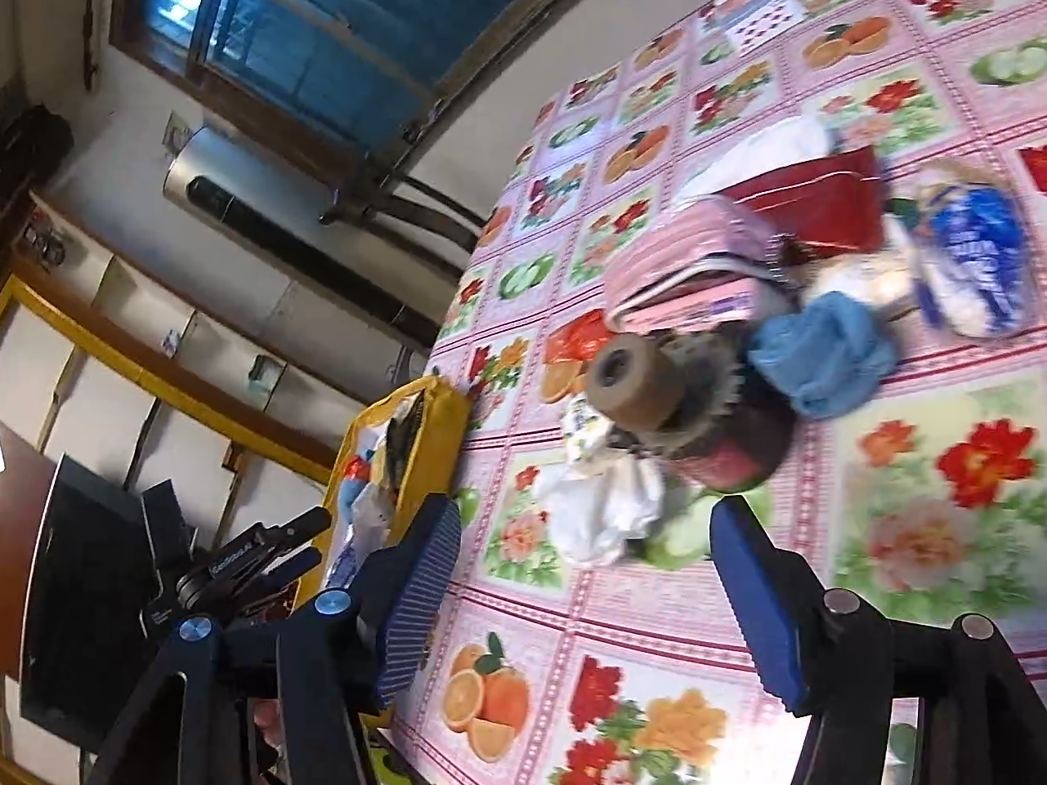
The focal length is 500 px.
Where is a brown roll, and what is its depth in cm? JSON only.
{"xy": [637, 385], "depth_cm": 17.4}
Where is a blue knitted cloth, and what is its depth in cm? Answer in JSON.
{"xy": [827, 356], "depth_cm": 17.4}
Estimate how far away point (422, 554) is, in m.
0.097
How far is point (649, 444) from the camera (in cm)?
20.6
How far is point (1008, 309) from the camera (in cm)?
13.7
